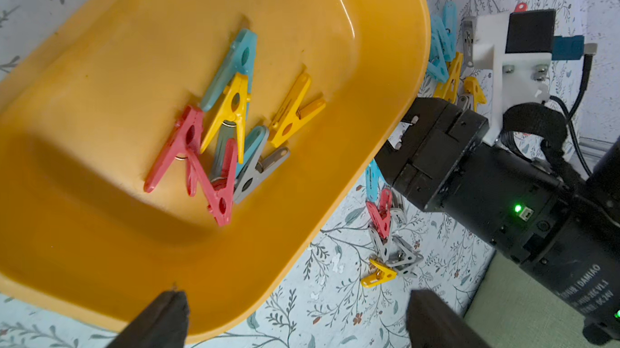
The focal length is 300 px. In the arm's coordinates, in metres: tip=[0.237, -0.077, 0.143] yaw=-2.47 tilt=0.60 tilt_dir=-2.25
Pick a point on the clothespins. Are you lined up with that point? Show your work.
Clothespins: at (220, 138)
Going straight down, the gripper lands at: (195, 163)
Error right in the picture ~ 0.019 m
Error up in the picture ~ 0.011 m
Picture right, in the arm's axes = (cos(yaw), sin(yaw)) = (cos(-2.47), sin(-2.47)) = (-0.783, -0.622)
Picture up, in the arm's axes = (-sin(yaw), cos(yaw)) = (0.622, -0.783)
Move = error right * picture right + error up * picture up = 0.019 * (-0.783, -0.622) + 0.011 * (0.622, -0.783) = (-0.008, -0.020) m
New position = tip + move = (0.237, -0.077) + (-0.008, -0.020) = (0.229, -0.097) m
Length of the move = sqrt((-0.008)**2 + (-0.020)**2) = 0.022 m
Lined up (within 0.02 m)? 0.022 >= 0.02, so no
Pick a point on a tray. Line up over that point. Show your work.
Tray: at (80, 172)
Going straight down, the gripper lands at: (195, 163)
Error right in the picture ~ -0.058 m
Error up in the picture ~ 0.007 m (as if seen from straight overhead; perspective puts the point's pixel below the landing spot)
Picture right, in the arm's axes = (cos(yaw), sin(yaw)) = (cos(-2.47), sin(-2.47)) = (-0.783, -0.622)
Picture up, in the arm's axes = (-sin(yaw), cos(yaw)) = (0.622, -0.783)
Move = error right * picture right + error up * picture up = -0.058 * (-0.783, -0.622) + 0.007 * (0.622, -0.783) = (0.050, 0.031) m
New position = tip + move = (0.237, -0.077) + (0.050, 0.031) = (0.287, -0.046) m
Length of the move = sqrt(0.050**2 + 0.031**2) = 0.059 m
Lined up to begin with (within 0.02 m)? 0.059 >= 0.02, so no
